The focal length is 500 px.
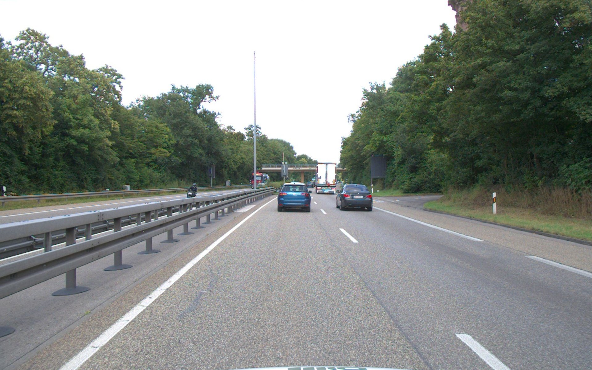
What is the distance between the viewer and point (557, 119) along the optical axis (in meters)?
22.2

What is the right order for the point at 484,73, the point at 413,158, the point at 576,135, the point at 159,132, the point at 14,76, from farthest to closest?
1. the point at 159,132
2. the point at 413,158
3. the point at 14,76
4. the point at 484,73
5. the point at 576,135

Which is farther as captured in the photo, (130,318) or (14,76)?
(14,76)

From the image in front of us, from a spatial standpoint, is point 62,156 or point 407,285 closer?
point 407,285

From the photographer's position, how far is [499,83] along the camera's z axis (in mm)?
23019

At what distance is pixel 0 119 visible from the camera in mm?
33154

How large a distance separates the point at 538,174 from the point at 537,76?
4995 mm

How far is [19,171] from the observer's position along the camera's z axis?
3658 cm

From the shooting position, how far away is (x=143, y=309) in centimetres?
597

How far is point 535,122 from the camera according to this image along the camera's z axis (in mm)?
24140

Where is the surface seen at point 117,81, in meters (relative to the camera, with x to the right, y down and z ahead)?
(-20.89, -10.88, 56.76)

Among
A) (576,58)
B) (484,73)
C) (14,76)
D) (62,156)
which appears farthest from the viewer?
(62,156)

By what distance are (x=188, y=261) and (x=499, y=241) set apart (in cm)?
871

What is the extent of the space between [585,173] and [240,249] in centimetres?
1558

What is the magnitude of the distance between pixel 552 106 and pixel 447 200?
43.0ft

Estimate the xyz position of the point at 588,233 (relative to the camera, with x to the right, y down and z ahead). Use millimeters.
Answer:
(8301, 1414, 14387)

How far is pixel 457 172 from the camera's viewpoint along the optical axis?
35723 mm

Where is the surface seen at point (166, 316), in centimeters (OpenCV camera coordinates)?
(-152, 145, 563)

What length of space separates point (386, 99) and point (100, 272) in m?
64.4

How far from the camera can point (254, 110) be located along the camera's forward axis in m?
50.0

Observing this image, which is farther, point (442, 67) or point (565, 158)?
point (442, 67)

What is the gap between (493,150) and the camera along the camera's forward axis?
28.3 meters

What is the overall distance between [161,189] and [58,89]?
72.6 ft
